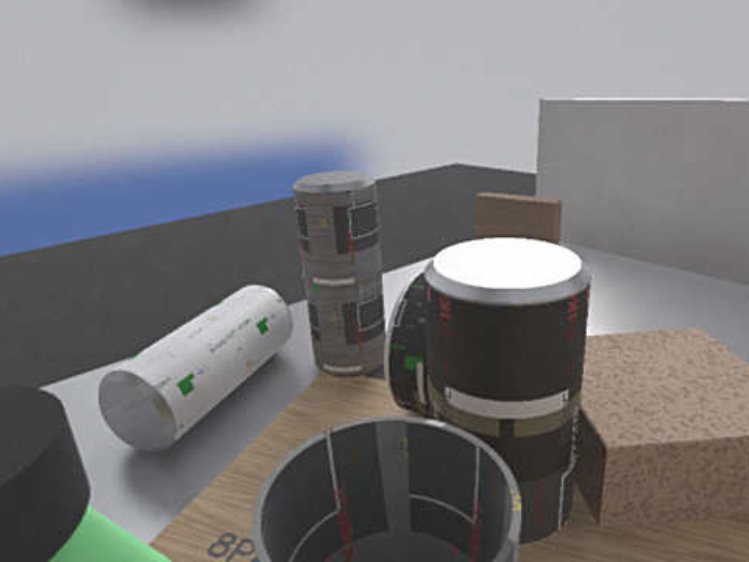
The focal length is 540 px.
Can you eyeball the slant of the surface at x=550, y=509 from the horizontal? roughly 90 deg
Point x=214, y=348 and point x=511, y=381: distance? roughly 7.9 inches
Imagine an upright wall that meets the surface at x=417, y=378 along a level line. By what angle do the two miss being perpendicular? roughly 88 deg
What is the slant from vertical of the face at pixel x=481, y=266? roughly 90 deg
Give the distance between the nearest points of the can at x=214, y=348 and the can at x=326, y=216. roughly 0.8 inches
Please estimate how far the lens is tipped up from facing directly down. roughly 69 deg
